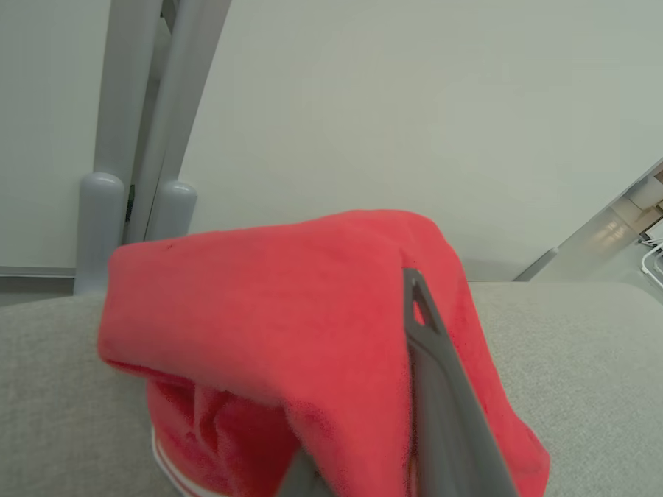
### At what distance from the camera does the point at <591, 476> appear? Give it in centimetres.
About 20.3cm from the camera.

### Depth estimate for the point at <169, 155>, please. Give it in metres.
Somewhere near 0.385m.

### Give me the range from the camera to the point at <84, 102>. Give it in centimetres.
That's 33.0cm.

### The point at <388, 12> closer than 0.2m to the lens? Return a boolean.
False

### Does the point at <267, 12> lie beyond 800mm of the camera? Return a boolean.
False

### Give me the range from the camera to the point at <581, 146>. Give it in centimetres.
The depth is 52.7cm.

